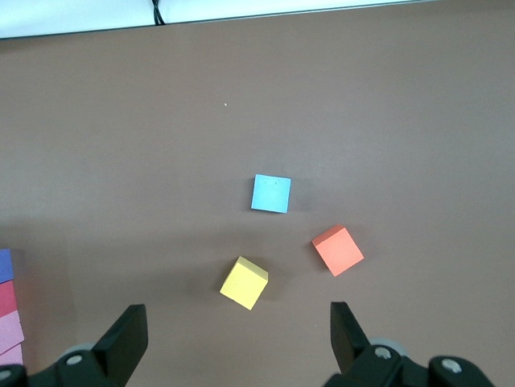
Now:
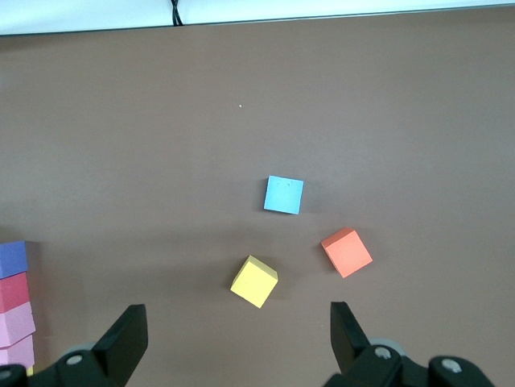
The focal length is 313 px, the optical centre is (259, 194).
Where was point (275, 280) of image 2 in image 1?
[265, 280]
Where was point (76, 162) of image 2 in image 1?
[61, 167]
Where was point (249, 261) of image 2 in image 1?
[238, 262]
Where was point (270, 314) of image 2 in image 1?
[261, 316]
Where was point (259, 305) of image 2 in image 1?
[250, 307]
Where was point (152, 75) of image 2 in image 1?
[135, 76]
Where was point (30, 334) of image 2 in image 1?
[19, 344]
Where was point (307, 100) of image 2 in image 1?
[293, 96]
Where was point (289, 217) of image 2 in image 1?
[278, 216]
